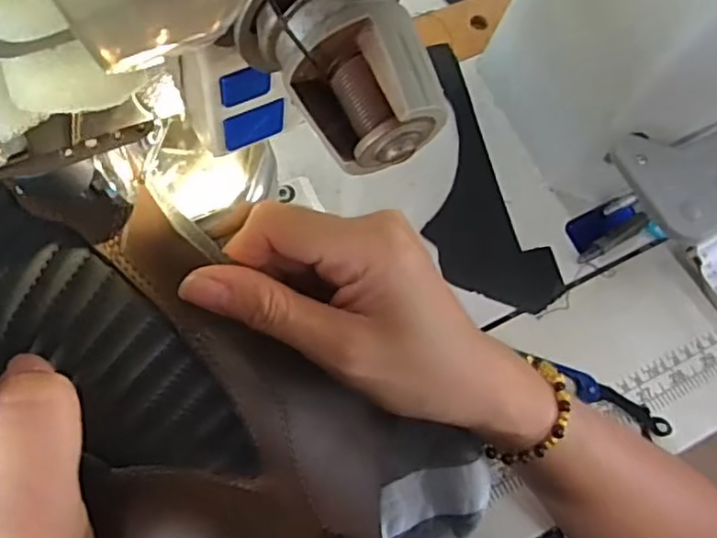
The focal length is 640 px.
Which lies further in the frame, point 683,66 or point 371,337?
point 683,66

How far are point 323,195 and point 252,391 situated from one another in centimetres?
22.3

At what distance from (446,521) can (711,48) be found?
9.79 inches

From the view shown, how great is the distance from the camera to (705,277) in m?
0.439

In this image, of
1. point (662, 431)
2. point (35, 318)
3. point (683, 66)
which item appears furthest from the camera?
point (662, 431)

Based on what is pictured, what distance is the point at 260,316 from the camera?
0.214 m

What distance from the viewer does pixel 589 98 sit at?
380 mm

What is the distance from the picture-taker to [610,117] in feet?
1.218

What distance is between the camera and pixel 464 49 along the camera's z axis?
1.588 feet

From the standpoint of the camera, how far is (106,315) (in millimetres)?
209

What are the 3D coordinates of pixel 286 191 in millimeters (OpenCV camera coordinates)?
(-47, -51, 417)

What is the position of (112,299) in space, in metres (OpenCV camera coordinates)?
(-0.082, 0.010, 0.212)

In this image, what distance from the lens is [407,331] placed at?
215mm

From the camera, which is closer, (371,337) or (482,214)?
(371,337)

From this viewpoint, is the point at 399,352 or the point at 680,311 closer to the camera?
the point at 399,352

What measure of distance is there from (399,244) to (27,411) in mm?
120

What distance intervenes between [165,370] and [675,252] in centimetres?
38.0

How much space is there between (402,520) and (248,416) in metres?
0.109

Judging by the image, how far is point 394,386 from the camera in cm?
22.1

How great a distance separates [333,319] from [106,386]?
0.074 metres

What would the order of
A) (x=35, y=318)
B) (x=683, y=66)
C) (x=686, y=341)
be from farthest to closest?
(x=686, y=341) → (x=683, y=66) → (x=35, y=318)

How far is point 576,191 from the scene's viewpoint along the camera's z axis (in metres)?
0.453

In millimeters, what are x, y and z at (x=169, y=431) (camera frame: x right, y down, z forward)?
(-56, 48, 187)
